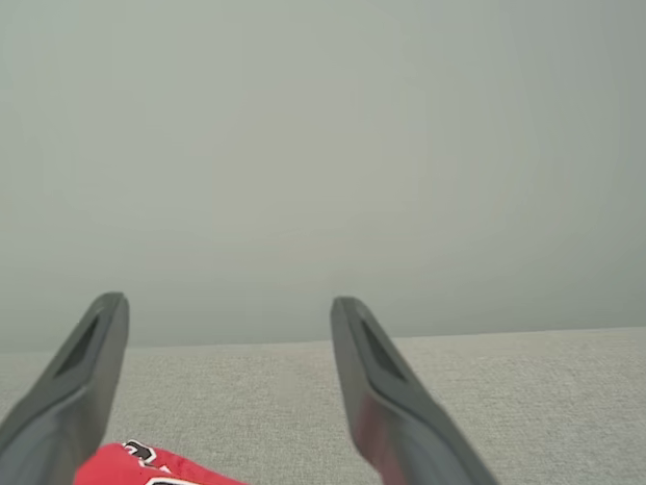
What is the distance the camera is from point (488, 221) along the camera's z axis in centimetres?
58.3

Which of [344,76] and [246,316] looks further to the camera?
[246,316]

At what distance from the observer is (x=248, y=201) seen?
0.582 meters

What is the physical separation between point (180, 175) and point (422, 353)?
0.328 metres

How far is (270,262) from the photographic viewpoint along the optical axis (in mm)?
609

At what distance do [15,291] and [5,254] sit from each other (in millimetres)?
58

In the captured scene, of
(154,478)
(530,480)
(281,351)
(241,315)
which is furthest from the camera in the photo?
(241,315)

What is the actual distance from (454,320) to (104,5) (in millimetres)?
516

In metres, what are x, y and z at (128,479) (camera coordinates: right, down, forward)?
(-0.081, 0.101, 0.202)

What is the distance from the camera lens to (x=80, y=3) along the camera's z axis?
50.6 centimetres

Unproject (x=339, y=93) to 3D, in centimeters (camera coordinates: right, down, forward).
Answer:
(1.5, -15.0, 53.6)

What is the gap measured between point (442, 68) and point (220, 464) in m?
0.414

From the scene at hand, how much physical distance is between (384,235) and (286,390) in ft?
0.881

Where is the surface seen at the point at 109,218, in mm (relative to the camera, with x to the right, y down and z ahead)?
(-260, -31, 595)

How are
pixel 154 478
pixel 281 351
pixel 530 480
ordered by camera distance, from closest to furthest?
pixel 154 478, pixel 530 480, pixel 281 351

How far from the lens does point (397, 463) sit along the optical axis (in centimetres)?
7.7

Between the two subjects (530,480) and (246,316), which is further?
(246,316)

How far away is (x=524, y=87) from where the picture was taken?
0.532m

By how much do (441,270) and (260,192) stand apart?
0.713ft

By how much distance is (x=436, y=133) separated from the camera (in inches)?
21.60

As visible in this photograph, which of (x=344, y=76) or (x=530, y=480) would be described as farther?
(x=344, y=76)

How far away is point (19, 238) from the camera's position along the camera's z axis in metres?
0.613

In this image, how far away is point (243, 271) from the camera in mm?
615
